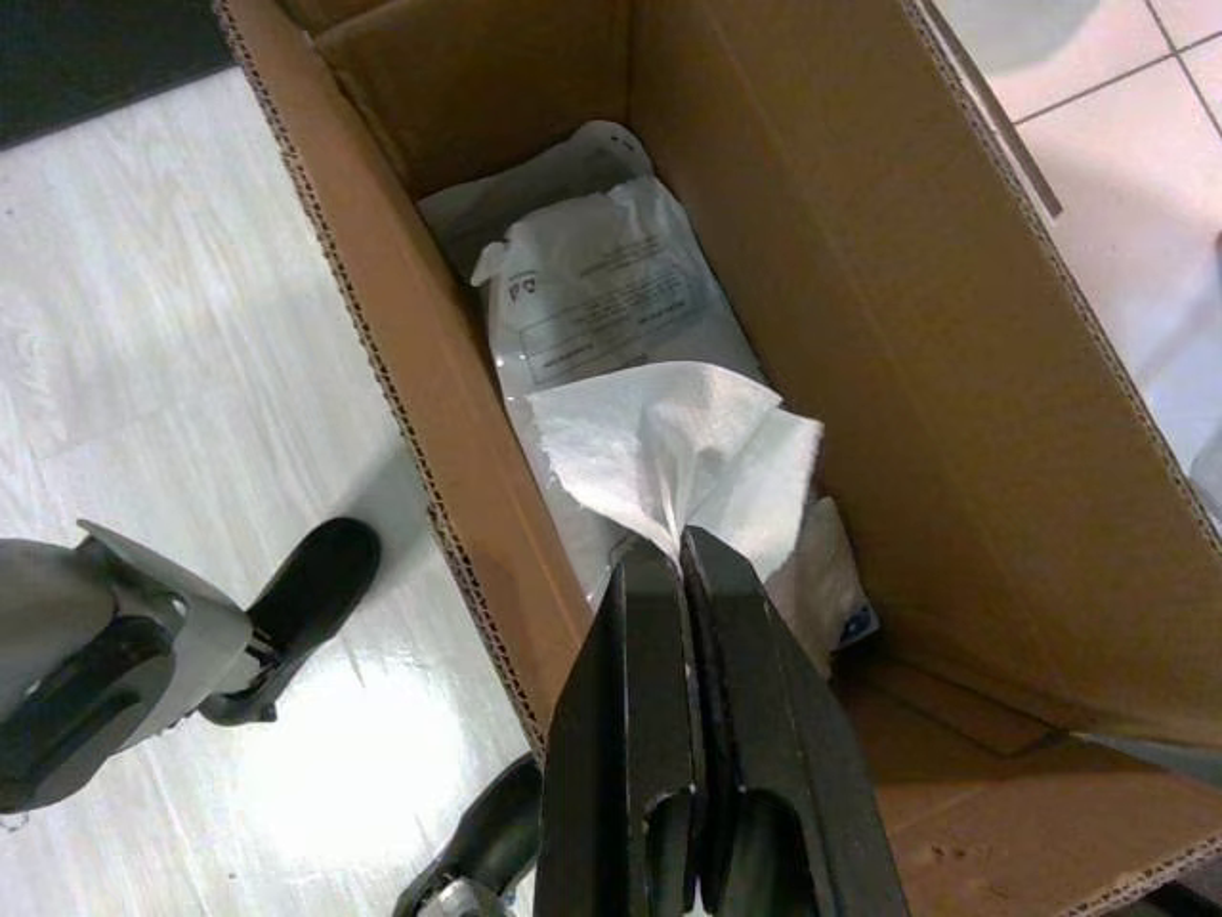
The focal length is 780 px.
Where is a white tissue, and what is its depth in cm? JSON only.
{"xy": [663, 447], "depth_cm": 13.0}
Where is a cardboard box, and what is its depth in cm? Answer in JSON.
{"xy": [842, 234], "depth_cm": 32.7}
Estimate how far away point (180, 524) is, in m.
0.62
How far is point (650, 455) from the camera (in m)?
0.13
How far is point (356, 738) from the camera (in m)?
0.60
